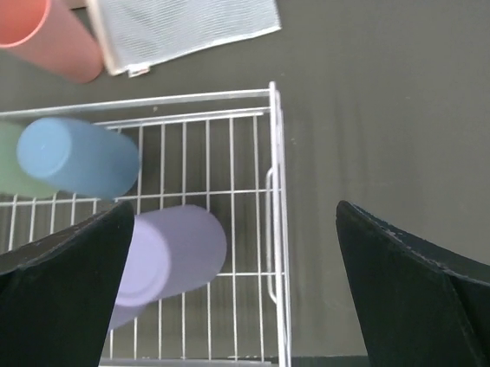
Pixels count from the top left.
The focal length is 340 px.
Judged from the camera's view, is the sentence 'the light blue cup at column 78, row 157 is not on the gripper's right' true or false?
True
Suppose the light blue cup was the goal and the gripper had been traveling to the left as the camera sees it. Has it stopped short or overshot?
Stopped short
